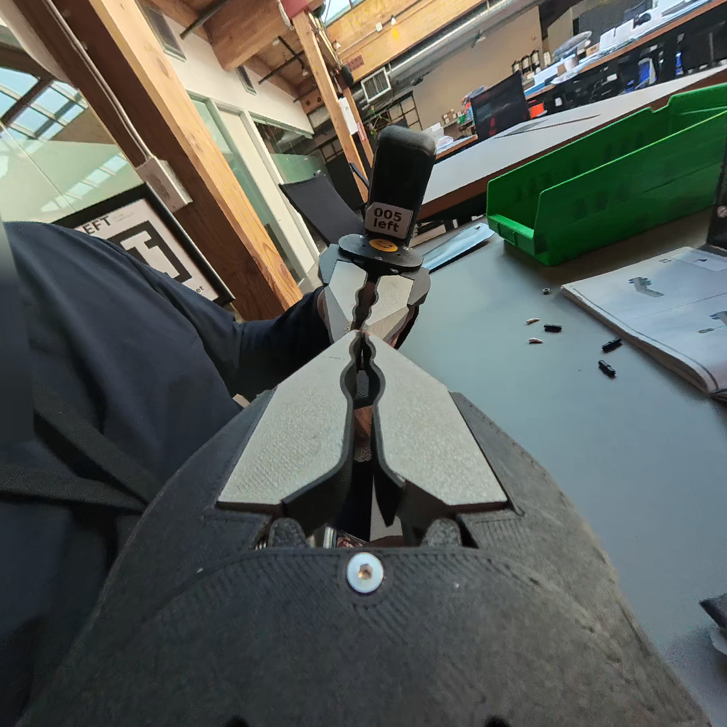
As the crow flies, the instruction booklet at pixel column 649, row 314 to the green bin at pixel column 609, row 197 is one hundred eighty-four millimetres.
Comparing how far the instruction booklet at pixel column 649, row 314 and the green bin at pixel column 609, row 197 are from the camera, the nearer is the instruction booklet.
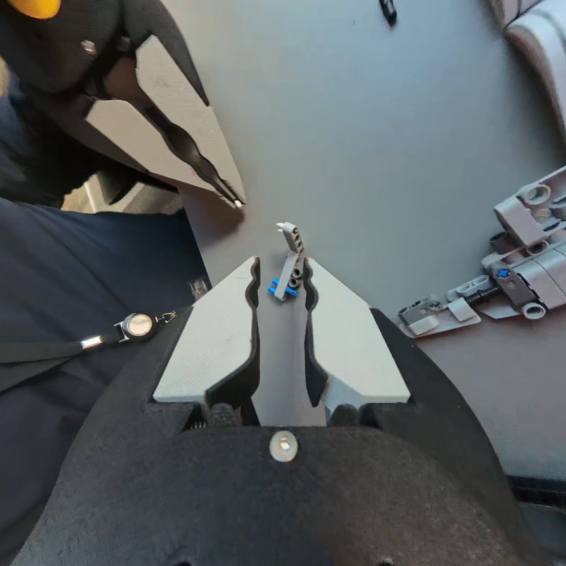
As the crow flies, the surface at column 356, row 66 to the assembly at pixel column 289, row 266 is one hundred twenty-nine millimetres.
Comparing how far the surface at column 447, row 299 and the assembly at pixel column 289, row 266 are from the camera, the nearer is the surface at column 447, row 299.
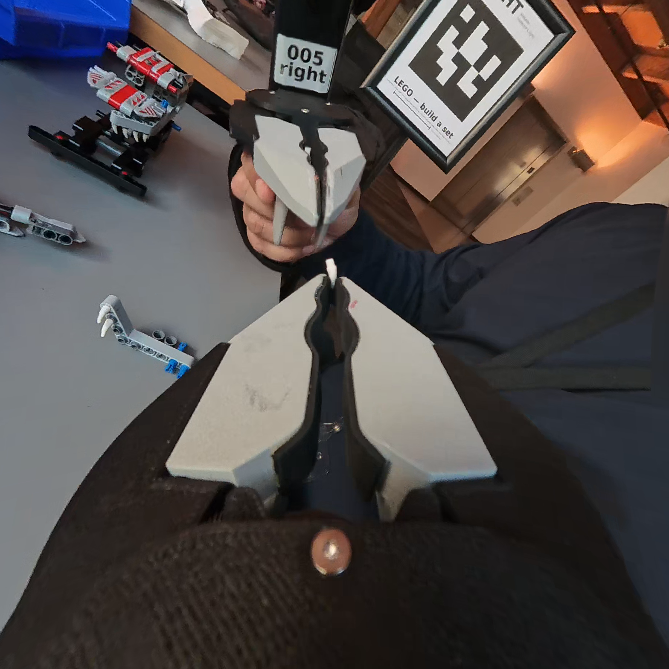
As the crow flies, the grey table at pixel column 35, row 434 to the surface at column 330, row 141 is two hundred eight millimetres.
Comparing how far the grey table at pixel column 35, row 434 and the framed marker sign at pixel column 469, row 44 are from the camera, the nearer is the grey table.
